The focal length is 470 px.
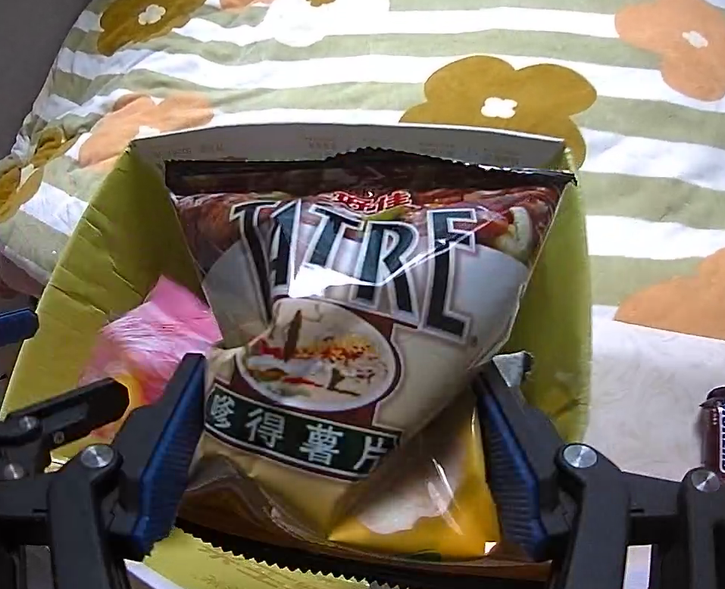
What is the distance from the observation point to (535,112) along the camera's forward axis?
573 mm

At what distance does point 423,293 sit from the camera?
0.088m

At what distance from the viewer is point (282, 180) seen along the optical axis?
0.118m

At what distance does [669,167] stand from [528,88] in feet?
0.764

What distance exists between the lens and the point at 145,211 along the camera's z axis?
12.90 inches

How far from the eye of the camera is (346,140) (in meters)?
0.252

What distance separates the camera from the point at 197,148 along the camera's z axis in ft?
0.971

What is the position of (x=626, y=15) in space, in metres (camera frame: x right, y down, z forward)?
(0.459, -0.453, 0.590)

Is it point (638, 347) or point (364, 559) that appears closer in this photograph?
point (364, 559)

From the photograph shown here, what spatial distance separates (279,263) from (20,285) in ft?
2.966

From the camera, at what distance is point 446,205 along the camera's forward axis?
102mm

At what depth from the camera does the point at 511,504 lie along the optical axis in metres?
0.079

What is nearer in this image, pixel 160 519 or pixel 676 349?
pixel 160 519

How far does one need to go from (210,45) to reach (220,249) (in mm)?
949

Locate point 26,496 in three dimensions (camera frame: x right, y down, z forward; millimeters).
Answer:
(-60, 39, 63)

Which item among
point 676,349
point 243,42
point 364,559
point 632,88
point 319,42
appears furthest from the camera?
point 243,42

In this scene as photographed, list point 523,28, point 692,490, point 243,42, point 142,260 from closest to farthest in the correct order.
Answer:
point 692,490 < point 142,260 < point 523,28 < point 243,42

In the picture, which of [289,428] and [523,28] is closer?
[289,428]

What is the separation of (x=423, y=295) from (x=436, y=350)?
1.1 centimetres

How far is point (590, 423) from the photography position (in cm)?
25.4

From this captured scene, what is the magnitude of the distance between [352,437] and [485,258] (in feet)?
0.144

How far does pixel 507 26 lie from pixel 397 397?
772 millimetres

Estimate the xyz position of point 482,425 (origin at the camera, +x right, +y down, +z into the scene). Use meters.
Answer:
(0.026, 0.028, 0.095)
